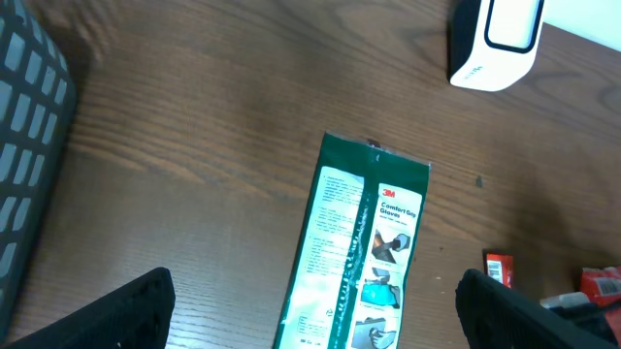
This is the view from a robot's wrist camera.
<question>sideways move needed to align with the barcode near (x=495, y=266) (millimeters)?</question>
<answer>231 mm right.</answer>
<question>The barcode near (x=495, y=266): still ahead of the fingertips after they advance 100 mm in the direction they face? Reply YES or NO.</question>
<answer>YES.</answer>
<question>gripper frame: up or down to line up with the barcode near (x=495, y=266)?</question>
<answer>Down.</answer>
